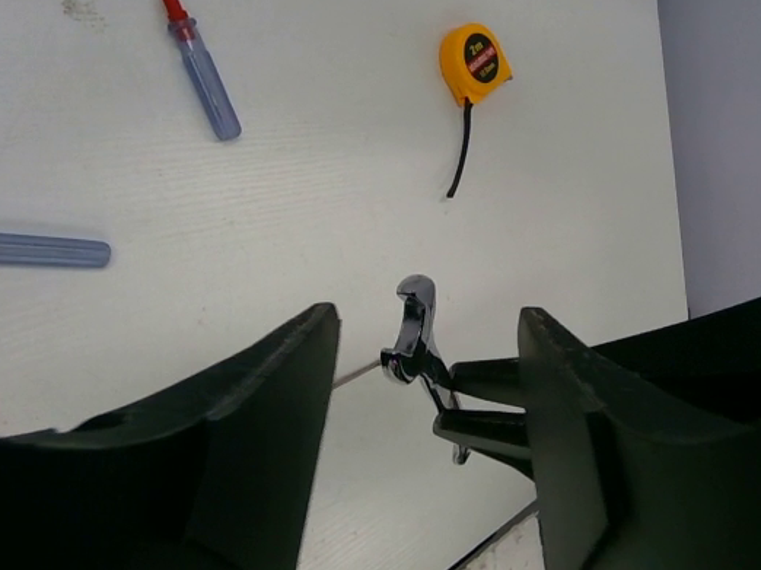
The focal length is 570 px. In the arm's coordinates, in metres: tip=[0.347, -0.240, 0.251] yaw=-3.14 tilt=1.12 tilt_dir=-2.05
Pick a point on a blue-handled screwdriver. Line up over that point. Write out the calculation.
Blue-handled screwdriver: at (194, 53)
Going straight down, the gripper lands at: (155, 292)
Offset right in the picture: about 0.013 m
Offset up in the picture: about 0.134 m
Picture right, in the arm's axes = (cos(yaw), sin(yaw)) = (cos(-3.14), sin(-3.14)) = (-1.000, -0.002)
Picture up, in the arm's axes = (-sin(yaw), cos(yaw)) = (0.002, -1.000)
Move = offset right * picture right + offset up * picture up = 0.013 * (-1.000, -0.002) + 0.134 * (0.002, -1.000) = (-0.013, -0.134) m
Goal = tip + move = (0.347, -0.240) + (-0.013, -0.134) = (0.334, -0.374) m
Distance to move = sqrt((-0.013)^2 + (-0.134)^2) = 0.135 m
Lined up already (within 0.02 m)? 0.135 >= 0.02, so no
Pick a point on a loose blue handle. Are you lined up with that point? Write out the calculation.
Loose blue handle: at (45, 248)
Going straight down, the gripper lands at: (155, 292)
Offset right in the picture: about -0.053 m
Offset up in the picture: about 0.022 m
Picture right, in the arm's axes = (cos(yaw), sin(yaw)) = (cos(-3.14), sin(-3.14)) = (-1.000, -0.002)
Picture up, in the arm's axes = (-sin(yaw), cos(yaw)) = (0.002, -1.000)
Move = offset right * picture right + offset up * picture up = -0.053 * (-1.000, -0.002) + 0.022 * (0.002, -1.000) = (0.053, -0.022) m
Goal = tip + move = (0.347, -0.240) + (0.053, -0.022) = (0.400, -0.262) m
Distance to move = sqrt(0.053^2 + (-0.022)^2) = 0.057 m
Lined up (within 0.02 m)? 0.057 >= 0.02, so no
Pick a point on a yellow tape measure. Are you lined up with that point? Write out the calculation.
Yellow tape measure: at (473, 53)
Going straight down, the gripper lands at: (155, 292)
Offset right in the picture: about 0.218 m
Offset up in the picture: about 0.184 m
Picture right, in the arm's axes = (cos(yaw), sin(yaw)) = (cos(-3.14), sin(-3.14)) = (-1.000, -0.002)
Picture up, in the arm's axes = (-sin(yaw), cos(yaw)) = (0.002, -1.000)
Move = offset right * picture right + offset up * picture up = 0.218 * (-1.000, -0.002) + 0.184 * (0.002, -1.000) = (-0.218, -0.184) m
Goal = tip + move = (0.347, -0.240) + (-0.218, -0.184) = (0.129, -0.424) m
Distance to move = sqrt((-0.218)^2 + (-0.184)^2) = 0.285 m
Lined up (within 0.02 m)? 0.285 >= 0.02, so no
